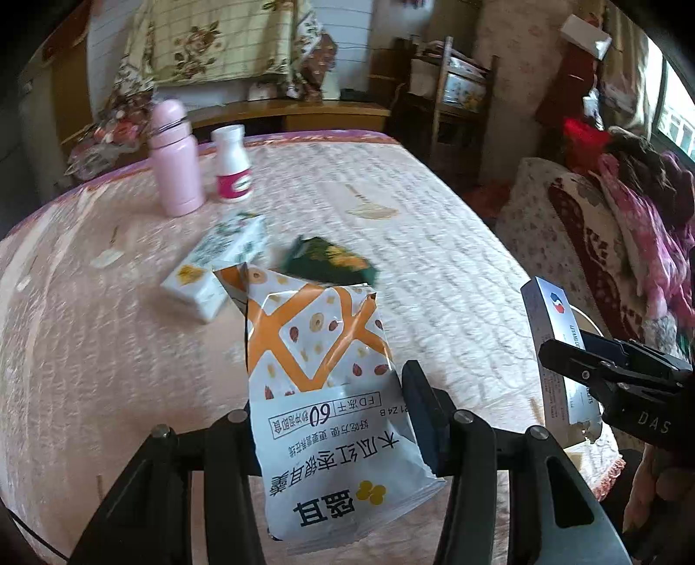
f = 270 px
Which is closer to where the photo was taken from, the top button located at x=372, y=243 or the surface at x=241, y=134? I'd need a view that shows the top button, and this one doesn't.
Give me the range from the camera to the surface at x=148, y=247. Estimated at 10.7 in.
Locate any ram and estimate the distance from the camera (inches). I'd need a view that shows the ram, and this one doesn't.
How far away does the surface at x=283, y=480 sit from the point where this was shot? The surface at x=283, y=480 sits about 2.9 in away.
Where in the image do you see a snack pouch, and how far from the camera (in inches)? x=322, y=374, 4.1 in
